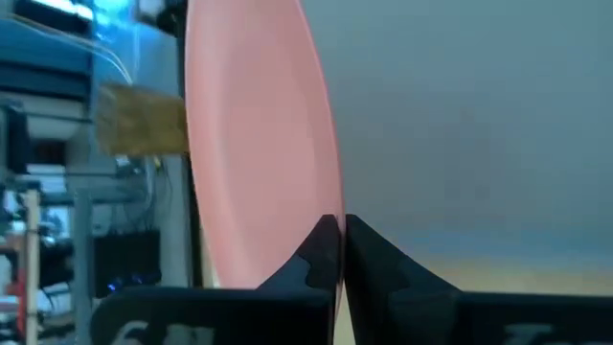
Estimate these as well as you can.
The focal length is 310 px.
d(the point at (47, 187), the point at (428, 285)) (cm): 338.0
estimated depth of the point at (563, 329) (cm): 3.5
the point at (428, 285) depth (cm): 6.0
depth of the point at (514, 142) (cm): 21.4
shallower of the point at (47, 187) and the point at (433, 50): point at (433, 50)
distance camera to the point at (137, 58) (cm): 266.3
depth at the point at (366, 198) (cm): 29.6
